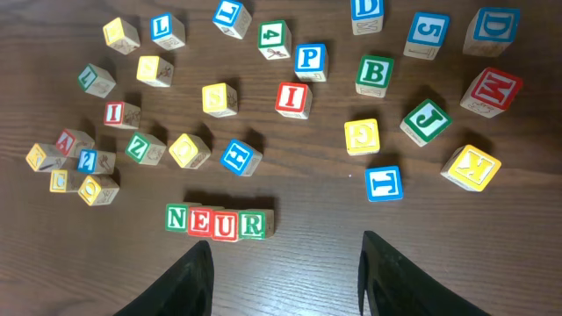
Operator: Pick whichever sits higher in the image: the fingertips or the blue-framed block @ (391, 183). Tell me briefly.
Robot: The blue-framed block @ (391, 183) is higher in the image.
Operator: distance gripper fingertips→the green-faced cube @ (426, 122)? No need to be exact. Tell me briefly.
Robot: 218 mm.
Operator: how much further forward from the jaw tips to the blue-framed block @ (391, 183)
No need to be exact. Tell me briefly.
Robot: Roughly 154 mm ahead of the tips.
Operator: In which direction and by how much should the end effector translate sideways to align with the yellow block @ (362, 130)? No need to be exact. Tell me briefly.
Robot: My estimate is 79 mm to the right.
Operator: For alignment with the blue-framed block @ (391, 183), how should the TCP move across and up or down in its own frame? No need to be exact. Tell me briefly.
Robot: You'd move 102 mm to the right and 59 mm down.
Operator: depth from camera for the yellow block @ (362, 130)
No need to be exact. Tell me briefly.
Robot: Approximately 271 mm.
